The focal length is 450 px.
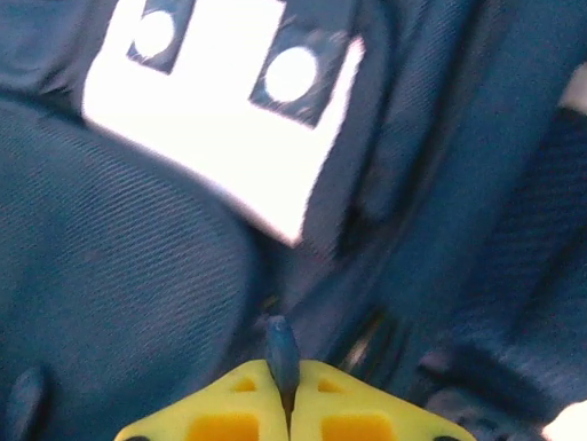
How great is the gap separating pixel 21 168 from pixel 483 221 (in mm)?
167

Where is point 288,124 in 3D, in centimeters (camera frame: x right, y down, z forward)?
(-0.1, -2.7, 12.7)

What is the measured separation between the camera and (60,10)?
0.177 m

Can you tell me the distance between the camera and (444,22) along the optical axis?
10.6 cm

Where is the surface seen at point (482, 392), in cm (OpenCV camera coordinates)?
(4.6, 4.1, 10.9)

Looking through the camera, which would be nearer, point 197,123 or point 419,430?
point 419,430

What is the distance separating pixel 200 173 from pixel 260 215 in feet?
0.090

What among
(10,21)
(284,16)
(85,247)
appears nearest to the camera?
(284,16)

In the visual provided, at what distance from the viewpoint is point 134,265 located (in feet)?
0.466

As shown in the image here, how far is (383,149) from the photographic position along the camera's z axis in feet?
0.364

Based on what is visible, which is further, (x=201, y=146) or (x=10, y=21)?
(x=10, y=21)

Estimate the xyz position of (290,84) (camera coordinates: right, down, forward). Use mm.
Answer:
(-1, -39, 127)

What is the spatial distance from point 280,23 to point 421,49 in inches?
1.69

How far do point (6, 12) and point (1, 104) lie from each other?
43 mm

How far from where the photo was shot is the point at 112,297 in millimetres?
146

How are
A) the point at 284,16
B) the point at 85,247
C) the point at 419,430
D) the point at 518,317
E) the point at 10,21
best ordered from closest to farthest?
the point at 419,430, the point at 518,317, the point at 284,16, the point at 85,247, the point at 10,21

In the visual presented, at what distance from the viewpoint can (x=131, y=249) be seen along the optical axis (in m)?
0.143

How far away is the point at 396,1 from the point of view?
11.4 centimetres

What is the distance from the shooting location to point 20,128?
175mm

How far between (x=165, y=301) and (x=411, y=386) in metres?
0.074

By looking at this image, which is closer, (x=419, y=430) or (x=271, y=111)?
(x=419, y=430)

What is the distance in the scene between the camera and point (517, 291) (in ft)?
0.340
